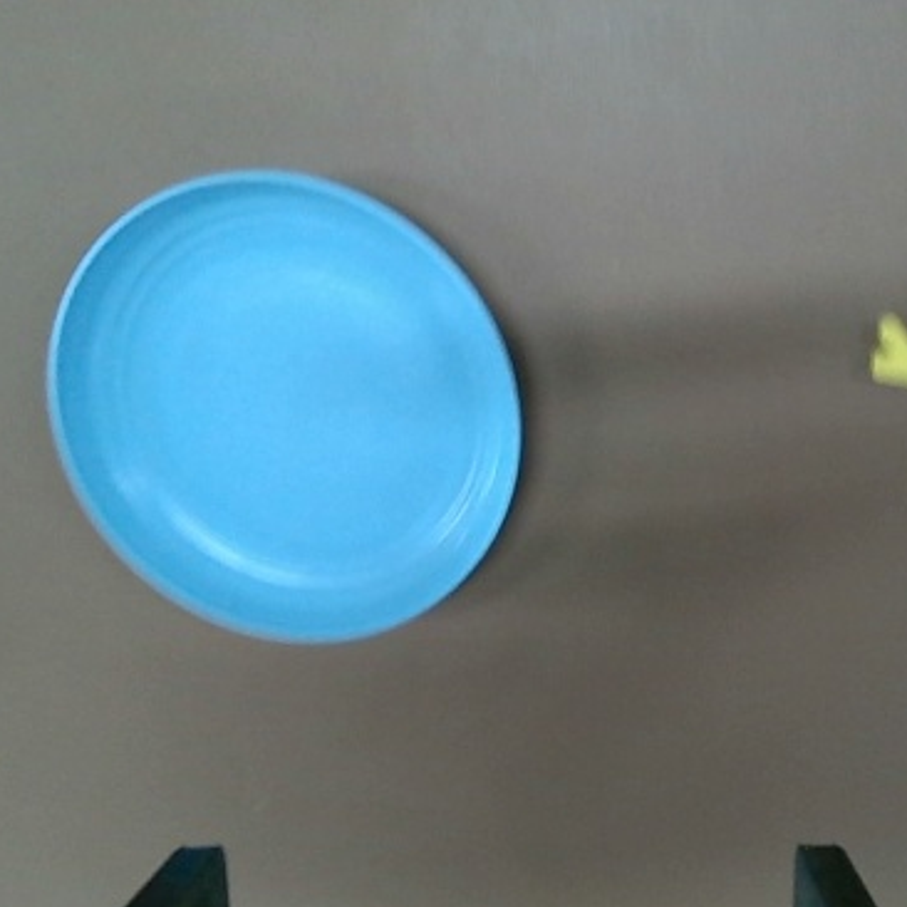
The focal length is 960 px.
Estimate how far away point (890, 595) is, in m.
0.426
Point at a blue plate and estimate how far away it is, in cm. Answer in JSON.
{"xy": [283, 392], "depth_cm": 40.8}
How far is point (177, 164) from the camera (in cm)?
38.6
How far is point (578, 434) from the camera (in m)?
0.411
